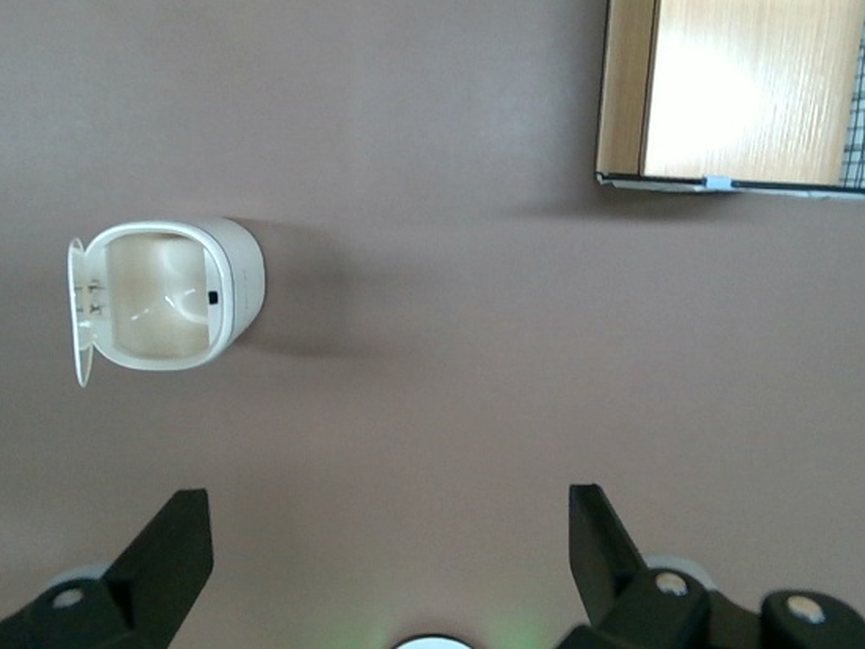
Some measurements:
the trash can at column 164, row 296 horizontal offset from tool tip (cm): 23.2 to the left
gap fingertips the lid at column 77, row 314 (cm): 44.4
the trash can at column 164, row 296 along-axis offset from fingertips (cm): 38.3
